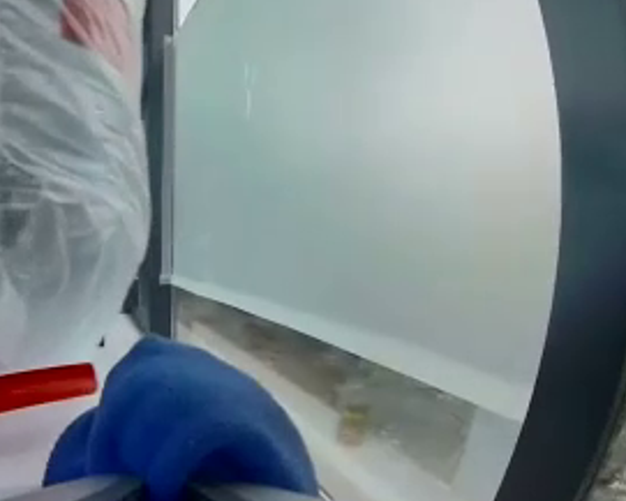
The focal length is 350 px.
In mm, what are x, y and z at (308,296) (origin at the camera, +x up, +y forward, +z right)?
(-105, 822, -8)

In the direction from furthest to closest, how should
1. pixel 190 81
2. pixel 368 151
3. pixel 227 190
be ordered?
pixel 190 81 → pixel 227 190 → pixel 368 151

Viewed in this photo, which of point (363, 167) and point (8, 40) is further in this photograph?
point (363, 167)

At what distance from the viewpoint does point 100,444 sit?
0.084 m

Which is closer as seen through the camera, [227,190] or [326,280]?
[326,280]

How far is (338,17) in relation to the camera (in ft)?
2.390

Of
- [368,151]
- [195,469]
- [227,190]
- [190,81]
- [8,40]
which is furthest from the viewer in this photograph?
[190,81]

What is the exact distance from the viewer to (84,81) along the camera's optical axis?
147 millimetres

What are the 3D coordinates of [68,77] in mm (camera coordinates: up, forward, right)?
(92, 137, -110)

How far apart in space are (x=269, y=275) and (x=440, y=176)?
533 mm

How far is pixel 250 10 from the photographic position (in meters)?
1.021

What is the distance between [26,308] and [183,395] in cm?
8.4

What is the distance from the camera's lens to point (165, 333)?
166.6 centimetres

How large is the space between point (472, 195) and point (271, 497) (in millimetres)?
522

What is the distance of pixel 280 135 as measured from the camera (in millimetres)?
926

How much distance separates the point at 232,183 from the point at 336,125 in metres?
0.491

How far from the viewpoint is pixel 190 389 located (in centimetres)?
10.0

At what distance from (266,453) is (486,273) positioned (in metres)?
0.477

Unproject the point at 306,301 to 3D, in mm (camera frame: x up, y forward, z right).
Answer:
(-117, 829, -14)

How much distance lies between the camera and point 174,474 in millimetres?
83

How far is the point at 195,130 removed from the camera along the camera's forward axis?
55.57 inches

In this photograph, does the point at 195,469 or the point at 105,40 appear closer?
the point at 195,469

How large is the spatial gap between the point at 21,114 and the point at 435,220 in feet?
1.831
